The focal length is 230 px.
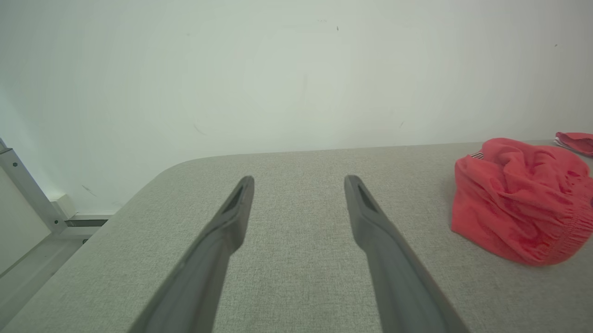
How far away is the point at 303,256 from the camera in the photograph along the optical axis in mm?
250

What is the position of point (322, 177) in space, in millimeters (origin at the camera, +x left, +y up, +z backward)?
(-43, -3, -385)

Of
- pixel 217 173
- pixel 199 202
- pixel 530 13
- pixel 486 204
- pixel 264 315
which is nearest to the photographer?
pixel 264 315

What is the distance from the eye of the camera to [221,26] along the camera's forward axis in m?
0.55

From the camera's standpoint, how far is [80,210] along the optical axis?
81.7 centimetres

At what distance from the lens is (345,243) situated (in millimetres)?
260

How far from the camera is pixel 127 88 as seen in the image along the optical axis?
616mm

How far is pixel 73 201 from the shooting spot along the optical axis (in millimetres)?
799

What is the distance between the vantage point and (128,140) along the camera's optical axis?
688 millimetres

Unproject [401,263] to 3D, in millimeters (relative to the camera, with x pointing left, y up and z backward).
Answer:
(-34, -29, -72)

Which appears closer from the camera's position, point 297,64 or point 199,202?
point 199,202

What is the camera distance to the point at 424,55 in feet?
1.85

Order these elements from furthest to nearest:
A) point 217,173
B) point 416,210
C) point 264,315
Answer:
1. point 217,173
2. point 416,210
3. point 264,315

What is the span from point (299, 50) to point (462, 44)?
413mm

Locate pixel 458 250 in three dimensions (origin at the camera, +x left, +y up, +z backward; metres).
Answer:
(-0.177, -0.083, -0.241)

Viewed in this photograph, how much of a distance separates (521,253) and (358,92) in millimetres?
506

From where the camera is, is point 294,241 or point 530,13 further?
point 530,13

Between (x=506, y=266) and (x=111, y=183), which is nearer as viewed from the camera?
(x=506, y=266)

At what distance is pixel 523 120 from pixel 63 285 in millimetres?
1064

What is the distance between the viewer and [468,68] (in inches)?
22.61

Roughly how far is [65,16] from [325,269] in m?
0.87

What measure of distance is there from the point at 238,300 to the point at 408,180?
0.965 feet

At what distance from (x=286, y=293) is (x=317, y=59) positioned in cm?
55.1
